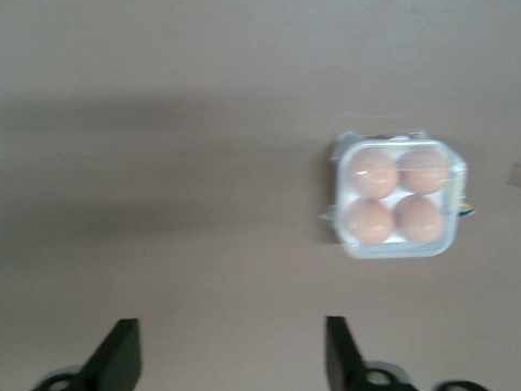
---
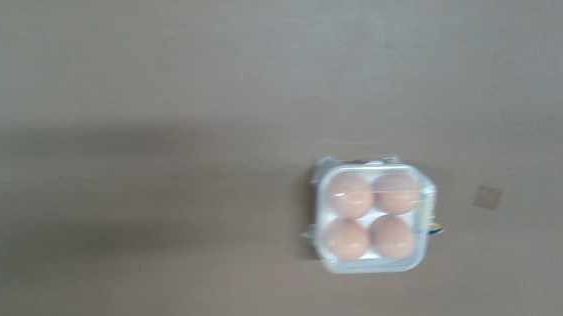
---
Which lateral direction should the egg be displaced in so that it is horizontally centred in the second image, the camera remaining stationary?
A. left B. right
A
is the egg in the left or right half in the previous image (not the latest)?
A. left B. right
B
